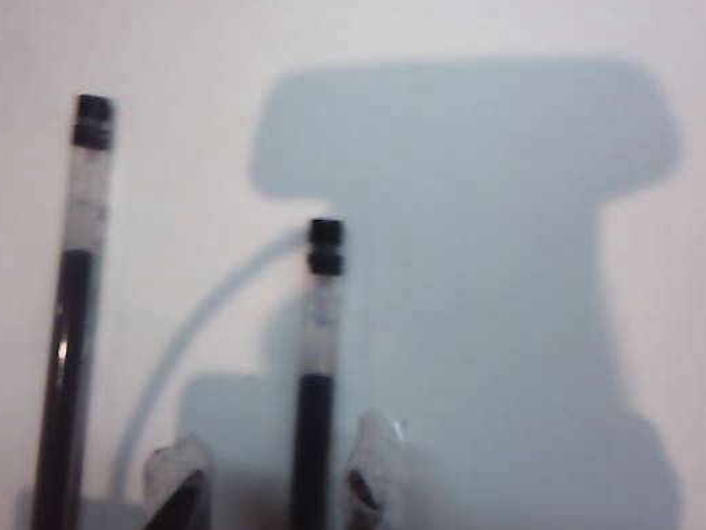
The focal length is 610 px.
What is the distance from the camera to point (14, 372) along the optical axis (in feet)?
0.473

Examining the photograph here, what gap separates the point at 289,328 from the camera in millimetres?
131

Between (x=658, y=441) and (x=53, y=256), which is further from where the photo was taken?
(x=53, y=256)

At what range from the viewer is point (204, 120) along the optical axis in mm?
135

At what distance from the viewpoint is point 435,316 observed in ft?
0.411

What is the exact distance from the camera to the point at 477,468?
0.406 feet

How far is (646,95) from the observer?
0.117 metres

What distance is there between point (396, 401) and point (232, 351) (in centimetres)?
3.7

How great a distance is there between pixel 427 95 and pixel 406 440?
0.071m

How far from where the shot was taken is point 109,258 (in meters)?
0.139

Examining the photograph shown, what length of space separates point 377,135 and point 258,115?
1.07 inches

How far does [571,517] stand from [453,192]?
0.218 feet

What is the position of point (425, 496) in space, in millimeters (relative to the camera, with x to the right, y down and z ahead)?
(14, 46, 126)

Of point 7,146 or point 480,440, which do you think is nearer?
point 480,440

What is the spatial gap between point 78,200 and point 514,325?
0.329 feet

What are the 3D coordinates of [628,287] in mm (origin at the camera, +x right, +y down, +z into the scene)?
(52, 4, 118)

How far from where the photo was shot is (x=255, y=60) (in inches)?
5.21

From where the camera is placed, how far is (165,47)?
0.448 feet

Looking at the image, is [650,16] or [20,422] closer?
[650,16]

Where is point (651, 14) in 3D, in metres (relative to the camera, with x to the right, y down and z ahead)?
(0.056, -0.047, 0.117)
